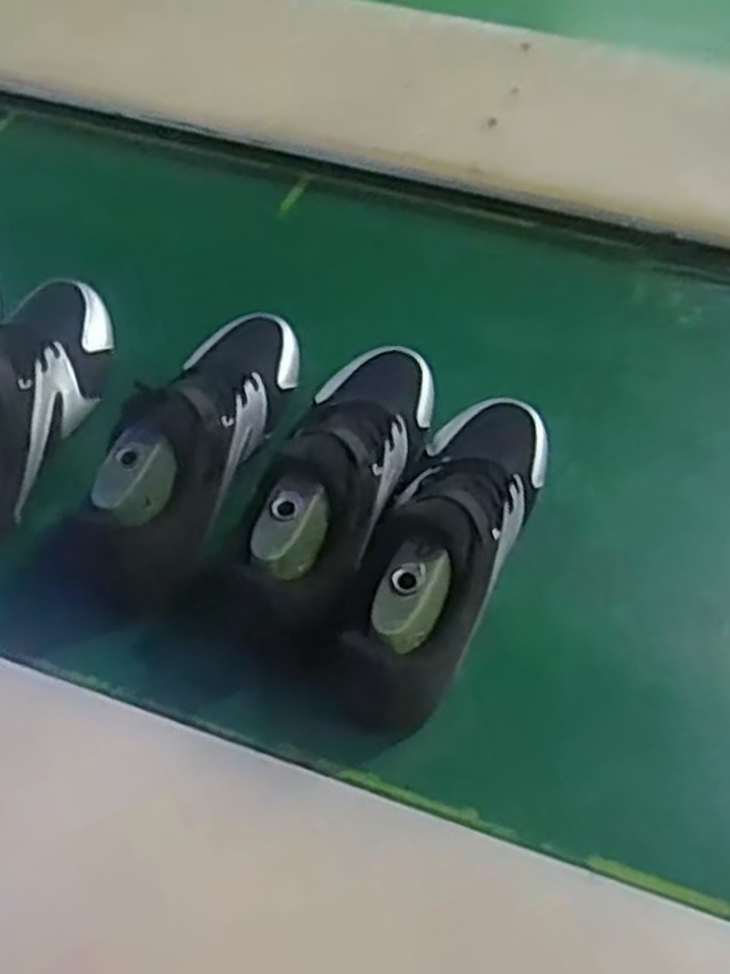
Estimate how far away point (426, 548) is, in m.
0.538
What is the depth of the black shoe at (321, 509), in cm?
60.9
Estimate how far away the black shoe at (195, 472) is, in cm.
62.1
